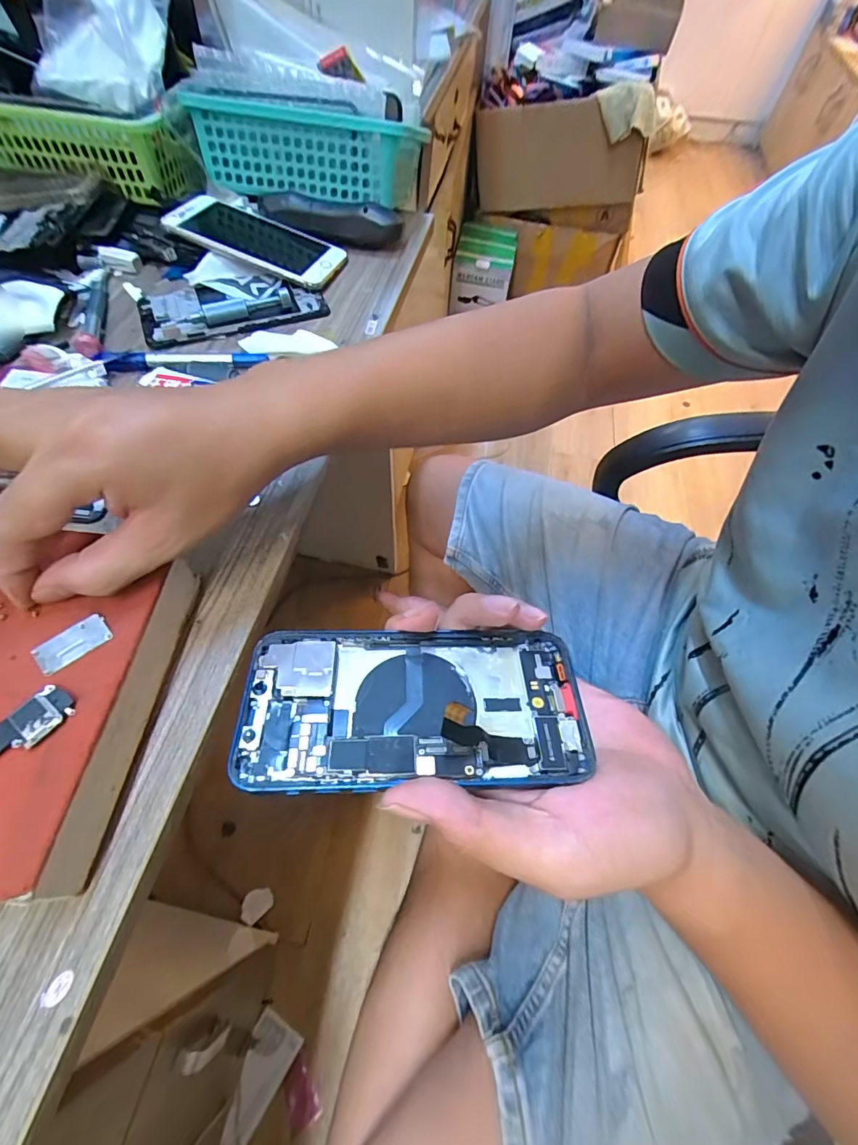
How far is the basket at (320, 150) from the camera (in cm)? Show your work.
Endpoints: (180, 106), (431, 138)
Real size ≈ 26.0 cm
Apparent size = sqrt((431 - 180)^2 + (138 - 106)^2) = 253 px
Focal length ≈ 470 px
Distance = focal length * real size / apparent size = 470 * 26.0 / 253 = 48.3 cm
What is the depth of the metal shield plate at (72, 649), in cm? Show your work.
Endpoints: (37, 665), (107, 623)
Real size ≈ 3.8 cm
Apparent size = sqrt((107 - 37)^2 + (665 - 623)^2) = 82 px
Distance = focal length * real size / apparent size = 470 * 3.8 / 82 = 21.8 cm
